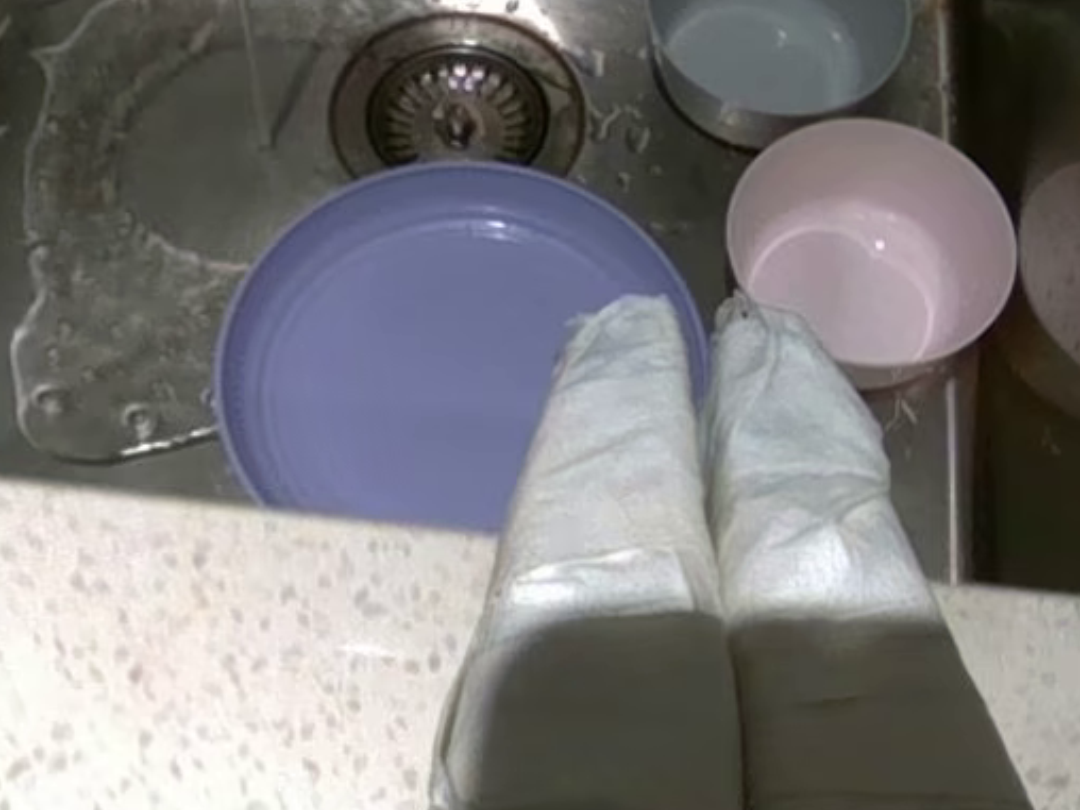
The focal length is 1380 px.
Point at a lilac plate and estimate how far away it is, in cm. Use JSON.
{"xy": [413, 336], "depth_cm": 58.2}
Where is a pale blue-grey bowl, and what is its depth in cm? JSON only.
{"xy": [779, 20], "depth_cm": 65.3}
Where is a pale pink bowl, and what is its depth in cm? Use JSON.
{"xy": [872, 249], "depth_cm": 60.4}
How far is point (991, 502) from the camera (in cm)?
55.7
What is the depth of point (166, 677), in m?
0.306
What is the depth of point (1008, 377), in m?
0.556
